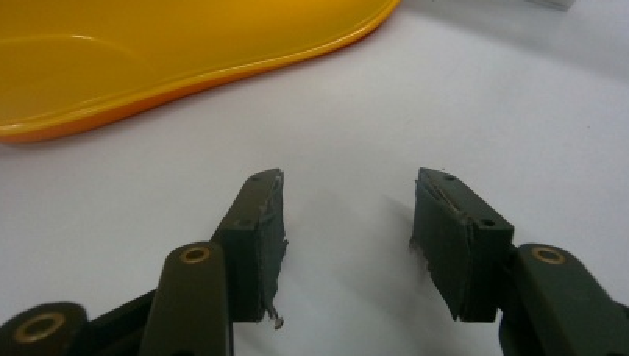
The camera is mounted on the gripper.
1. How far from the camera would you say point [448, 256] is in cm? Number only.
7.5
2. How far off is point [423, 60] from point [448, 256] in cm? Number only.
10.9
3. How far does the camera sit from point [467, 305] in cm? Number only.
6.9
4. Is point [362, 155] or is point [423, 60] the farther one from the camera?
point [423, 60]
